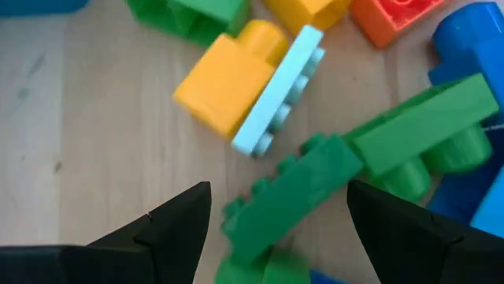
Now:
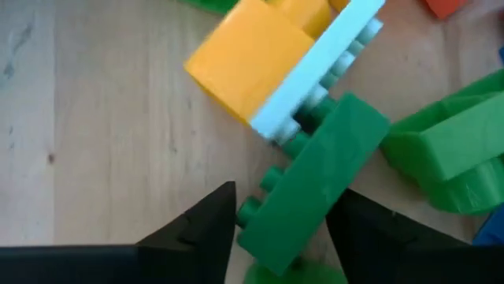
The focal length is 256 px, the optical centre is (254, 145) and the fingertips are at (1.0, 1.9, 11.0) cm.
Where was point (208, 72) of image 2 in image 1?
[196, 98]
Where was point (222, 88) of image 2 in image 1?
[209, 111]
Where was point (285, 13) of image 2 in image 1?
[250, 49]
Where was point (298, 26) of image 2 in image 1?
[261, 59]
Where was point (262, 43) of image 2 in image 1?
[232, 74]
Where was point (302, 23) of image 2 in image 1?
[264, 56]
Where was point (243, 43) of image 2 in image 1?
[217, 74]
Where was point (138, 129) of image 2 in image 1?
[133, 143]
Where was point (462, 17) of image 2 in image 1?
[398, 47]
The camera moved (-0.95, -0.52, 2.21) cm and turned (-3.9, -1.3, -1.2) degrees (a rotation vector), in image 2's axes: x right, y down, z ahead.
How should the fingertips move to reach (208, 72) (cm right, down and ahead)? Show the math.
Same point in image 1: (196, 98)
Lens distortion: small
Without the rotation = (196, 98) rotated by (3.9, 1.3, 1.2) degrees = (202, 79)
Shift in y = 79 - 72 = 7 px, too small to triangulate
Estimated depth: about 9.2 cm
Right of the camera = (x - centre x) * depth / focal length = (208 - 254) * 9.2 / 256 = -1.7 cm
Down from the camera = (y - centre y) * depth / focal length = (72 - 145) * 9.2 / 256 = -2.6 cm
From the fingertips = (right, down, depth) - fingertips = (-1.7, -2.6, 9.2) - (1.0, 1.9, 11.0) = (-2.7, -4.5, -1.8) cm
If I closed now, would that point be between the fingertips? no
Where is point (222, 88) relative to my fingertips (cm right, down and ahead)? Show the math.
Same point in image 1: (209, 111)
Lens distortion: small
Without the rotation = (209, 111) rotated by (3.9, 1.3, 1.2) degrees = (215, 92)
Shift in x = 215 - 222 = -7 px, too small to triangulate
Estimated depth: about 9.2 cm
Right of the camera = (x - centre x) * depth / focal length = (222 - 254) * 9.2 / 256 = -1.1 cm
Down from the camera = (y - centre y) * depth / focal length = (88 - 145) * 9.2 / 256 = -2.0 cm
From the fingertips = (right, down, depth) - fingertips = (-1.1, -2.0, 9.2) - (1.0, 1.9, 11.0) = (-2.1, -3.9, -1.8) cm
If I closed now, would that point be between the fingertips? no
